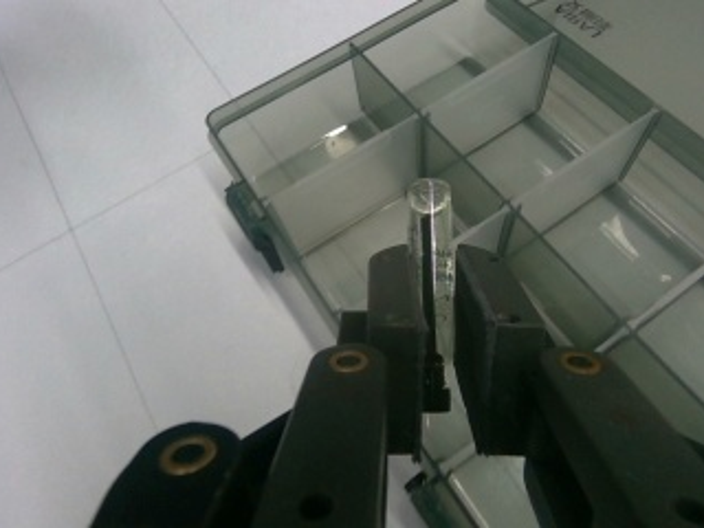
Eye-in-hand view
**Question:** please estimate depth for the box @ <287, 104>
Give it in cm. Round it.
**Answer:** about 19 centimetres

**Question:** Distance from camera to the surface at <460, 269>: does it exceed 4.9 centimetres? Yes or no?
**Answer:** yes

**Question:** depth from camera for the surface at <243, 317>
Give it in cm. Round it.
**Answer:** about 19 centimetres

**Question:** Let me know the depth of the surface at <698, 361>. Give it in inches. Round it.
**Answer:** about 6 inches

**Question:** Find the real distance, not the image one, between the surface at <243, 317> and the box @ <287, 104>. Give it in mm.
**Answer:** about 85 millimetres

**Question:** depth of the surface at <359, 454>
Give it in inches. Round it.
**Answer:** about 2 inches

